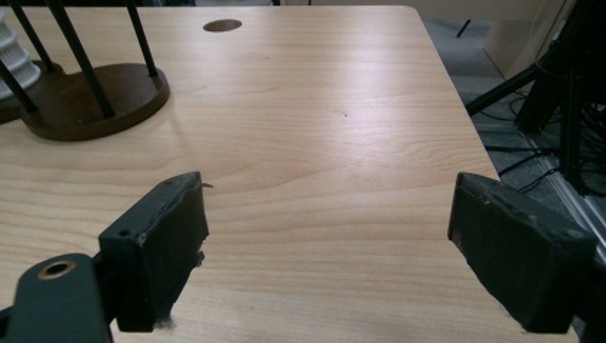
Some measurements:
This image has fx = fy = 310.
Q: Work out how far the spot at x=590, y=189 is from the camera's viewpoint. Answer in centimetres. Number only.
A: 99
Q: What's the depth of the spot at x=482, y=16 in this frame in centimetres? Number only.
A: 135
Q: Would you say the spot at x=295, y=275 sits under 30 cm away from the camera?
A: Yes.
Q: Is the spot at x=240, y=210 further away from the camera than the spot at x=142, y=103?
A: No.
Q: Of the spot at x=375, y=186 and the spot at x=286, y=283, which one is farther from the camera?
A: spot at x=375, y=186
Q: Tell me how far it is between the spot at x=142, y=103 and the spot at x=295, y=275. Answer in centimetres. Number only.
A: 18
